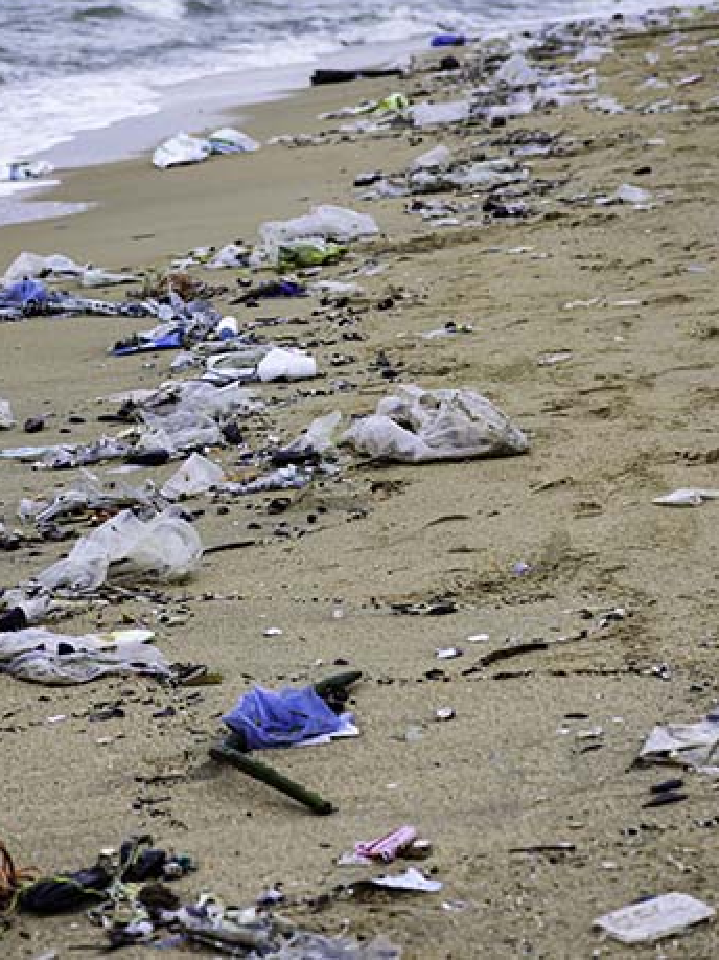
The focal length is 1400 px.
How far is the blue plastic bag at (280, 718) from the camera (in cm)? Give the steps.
Edge pixels: (222, 725), (349, 716)
Real span ≈ 25.3 cm
Span in the image = √((349 − 222)² + (725 − 716)²) = 127 px
Distance from the camera = focal length × real span ÷ span in the image = 1400 × 25.3 ÷ 127 = 278.9 cm
